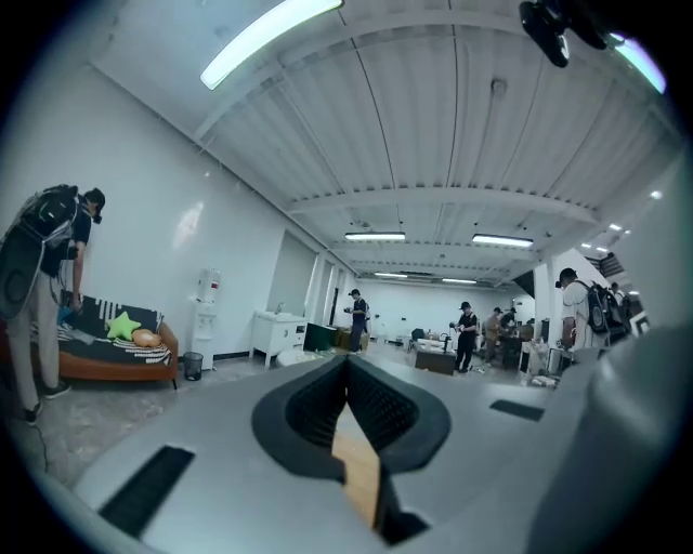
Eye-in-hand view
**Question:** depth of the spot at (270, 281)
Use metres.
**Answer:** 2.824 metres

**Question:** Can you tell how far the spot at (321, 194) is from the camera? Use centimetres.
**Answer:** 249.2 centimetres

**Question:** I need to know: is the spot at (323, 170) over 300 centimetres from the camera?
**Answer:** nope

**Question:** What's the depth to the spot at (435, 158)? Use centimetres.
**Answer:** 144.5 centimetres

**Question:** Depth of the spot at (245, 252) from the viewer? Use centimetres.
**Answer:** 229.9 centimetres

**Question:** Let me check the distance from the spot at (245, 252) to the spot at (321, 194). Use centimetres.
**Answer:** 153.3 centimetres

